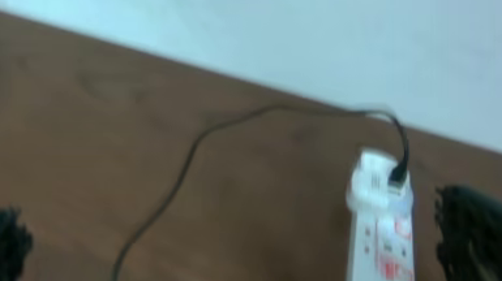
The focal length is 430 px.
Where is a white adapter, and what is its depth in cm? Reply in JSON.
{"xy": [380, 272], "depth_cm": 42.6}
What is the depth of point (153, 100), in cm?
62.7
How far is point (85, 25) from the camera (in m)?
0.720
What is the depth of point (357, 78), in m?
0.634
